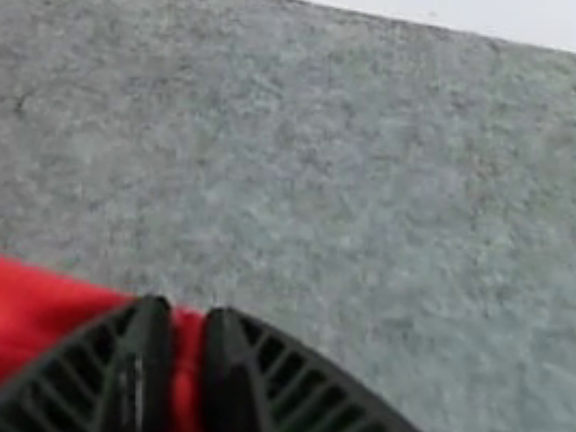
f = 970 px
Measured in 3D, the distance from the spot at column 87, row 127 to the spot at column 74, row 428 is 289 millimetres.
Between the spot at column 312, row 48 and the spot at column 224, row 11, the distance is 43 millimetres.
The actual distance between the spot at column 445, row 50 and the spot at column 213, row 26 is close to 107 millimetres.
